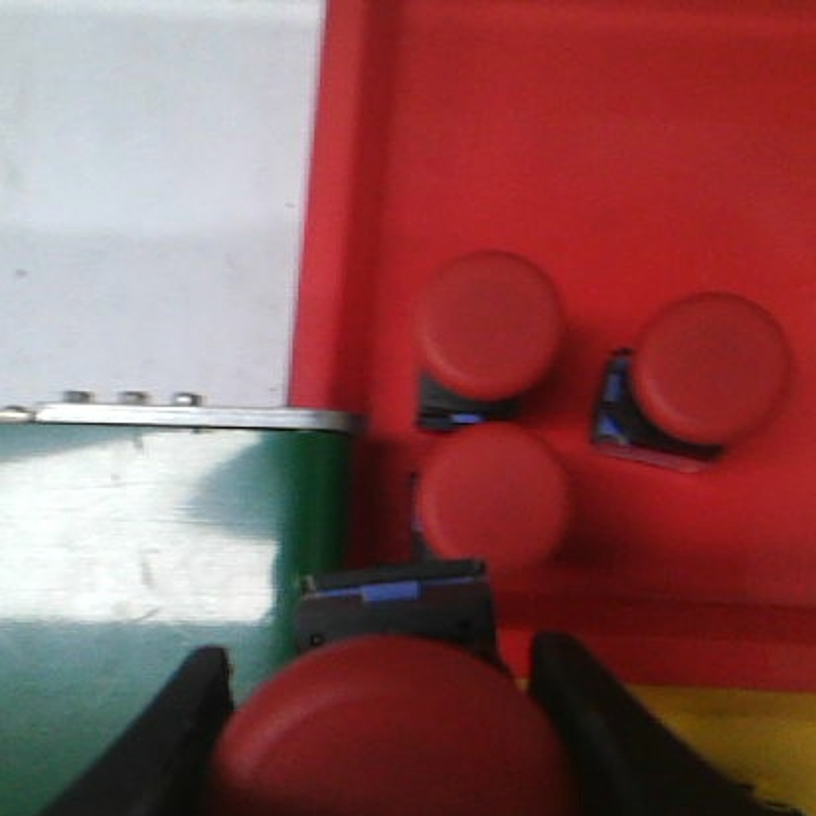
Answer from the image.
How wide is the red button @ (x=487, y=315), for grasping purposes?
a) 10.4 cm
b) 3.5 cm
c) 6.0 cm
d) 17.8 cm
b)

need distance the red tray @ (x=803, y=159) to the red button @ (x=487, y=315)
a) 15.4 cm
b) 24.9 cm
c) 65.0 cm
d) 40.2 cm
a)

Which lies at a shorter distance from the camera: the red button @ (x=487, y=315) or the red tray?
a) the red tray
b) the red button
b)

